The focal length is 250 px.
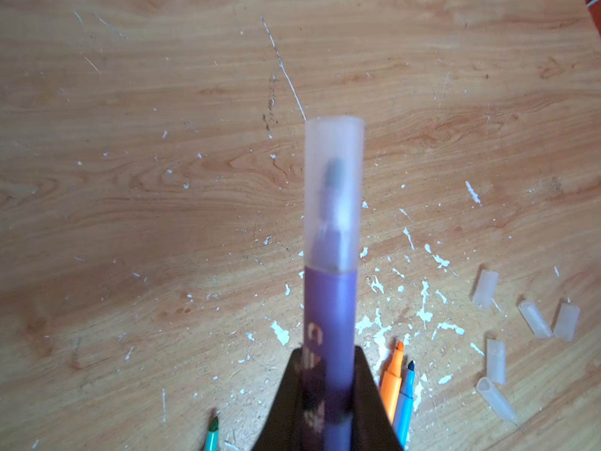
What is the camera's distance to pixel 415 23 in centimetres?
30.3

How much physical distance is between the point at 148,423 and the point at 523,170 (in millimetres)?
452

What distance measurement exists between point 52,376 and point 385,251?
0.270 meters

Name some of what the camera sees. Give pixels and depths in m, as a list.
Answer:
- capped purple pen (330, 312): 0.068 m

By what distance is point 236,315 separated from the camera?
0.216 m

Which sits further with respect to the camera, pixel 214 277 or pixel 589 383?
pixel 589 383

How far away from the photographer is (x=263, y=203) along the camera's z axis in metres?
0.234

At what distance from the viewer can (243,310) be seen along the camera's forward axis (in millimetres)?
217

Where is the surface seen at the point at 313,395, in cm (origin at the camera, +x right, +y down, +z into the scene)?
(0.4, 4.5, 7.3)

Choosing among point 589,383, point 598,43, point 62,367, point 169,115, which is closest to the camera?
point 62,367

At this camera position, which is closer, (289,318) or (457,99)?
(289,318)

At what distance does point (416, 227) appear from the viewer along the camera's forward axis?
10.14 inches

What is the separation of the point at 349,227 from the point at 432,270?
0.229 m

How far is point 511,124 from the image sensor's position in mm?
306

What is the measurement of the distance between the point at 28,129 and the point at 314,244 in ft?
0.878

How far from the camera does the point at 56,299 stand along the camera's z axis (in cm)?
19.9

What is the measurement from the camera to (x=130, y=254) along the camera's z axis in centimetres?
21.1

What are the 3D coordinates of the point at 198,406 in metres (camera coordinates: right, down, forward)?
(-0.075, 0.127, 0.202)
